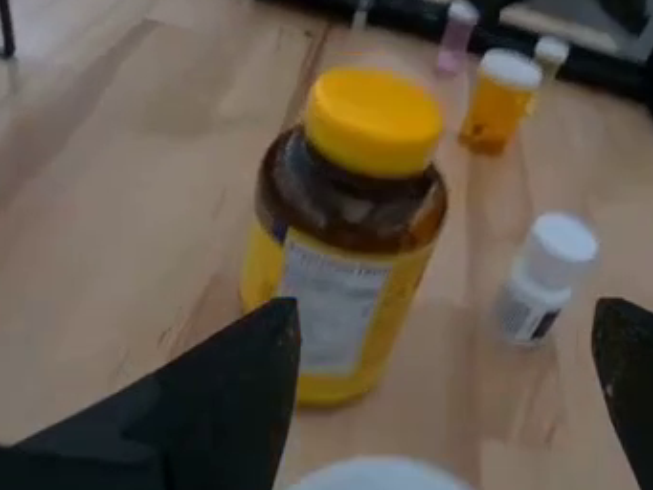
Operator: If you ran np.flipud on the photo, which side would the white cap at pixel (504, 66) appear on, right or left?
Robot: Right
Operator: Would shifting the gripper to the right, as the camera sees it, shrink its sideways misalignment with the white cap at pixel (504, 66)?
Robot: Yes
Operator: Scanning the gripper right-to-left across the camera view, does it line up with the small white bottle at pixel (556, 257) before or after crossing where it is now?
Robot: Before
